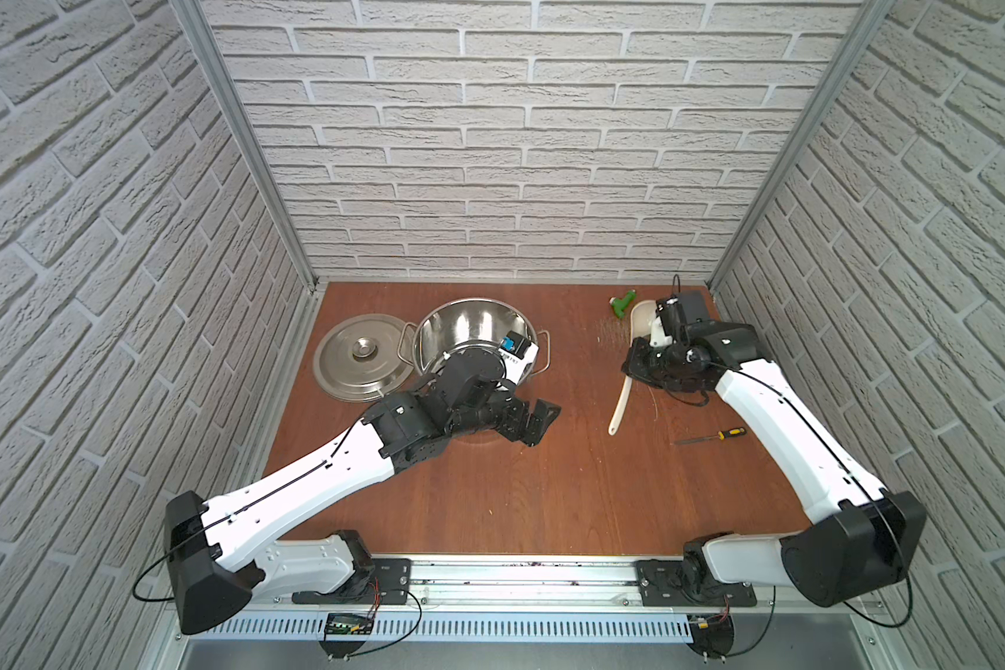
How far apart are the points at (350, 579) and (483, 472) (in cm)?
31.8
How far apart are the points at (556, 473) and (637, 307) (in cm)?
38.2
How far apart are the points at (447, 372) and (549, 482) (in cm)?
48.2
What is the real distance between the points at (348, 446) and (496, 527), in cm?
46.4
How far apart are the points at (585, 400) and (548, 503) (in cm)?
25.4
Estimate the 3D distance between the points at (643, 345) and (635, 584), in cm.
43.6
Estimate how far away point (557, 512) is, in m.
0.834
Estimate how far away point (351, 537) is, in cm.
67.9
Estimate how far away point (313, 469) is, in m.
0.444
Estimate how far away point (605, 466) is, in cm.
89.4
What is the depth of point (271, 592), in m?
0.518
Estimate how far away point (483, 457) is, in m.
0.905
